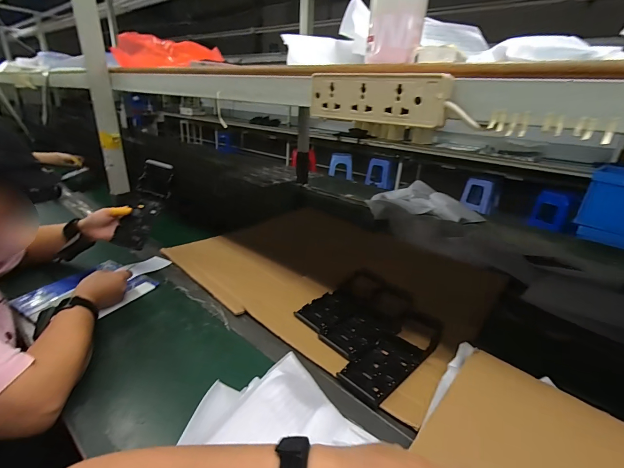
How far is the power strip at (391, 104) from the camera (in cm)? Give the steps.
Edges: (311, 95), (450, 97)
Real size ≈ 16.1 cm
Size in the image = √((450 - 311)² + (97 - 95)²) = 139 px
Focal length ≈ 320 px
Distance = focal length · real size / size in the image = 320 · 16.1 / 139 = 37.1 cm
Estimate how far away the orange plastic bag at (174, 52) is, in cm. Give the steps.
Edges: (110, 50), (220, 50)
Real size ≈ 29.4 cm
Size in the image = 220 - 110 = 110 px
Distance = focal length · real size / size in the image = 320 · 29.4 / 110 = 85.5 cm
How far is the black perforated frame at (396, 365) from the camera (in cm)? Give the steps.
Edges: (353, 394), (431, 316)
Real size ≈ 19.3 cm
Size in the image = √((431 - 353)² + (394 - 316)²) = 110 px
Distance = focal length · real size / size in the image = 320 · 19.3 / 110 = 56.1 cm
